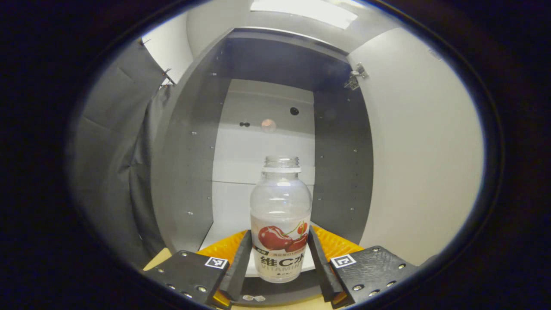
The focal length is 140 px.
Question: Which is farther out, point (x=368, y=214) or point (x=366, y=137)?
Options: point (x=368, y=214) | point (x=366, y=137)
Answer: point (x=366, y=137)

Question: Determine whether point (x=344, y=119) is positioned farther from the camera than point (x=373, y=103).
Options: Yes | No
Answer: Yes

Question: Find the distance between point (x=380, y=87) and the camera.
Options: 10cm | 19cm | 34cm
Answer: 19cm

Question: Tell me the distance from the viewpoint to point (x=235, y=185).
Options: 39cm | 26cm
Answer: 39cm

Question: Estimate depth: point (x=182, y=129).
Options: 25cm | 16cm
Answer: 16cm

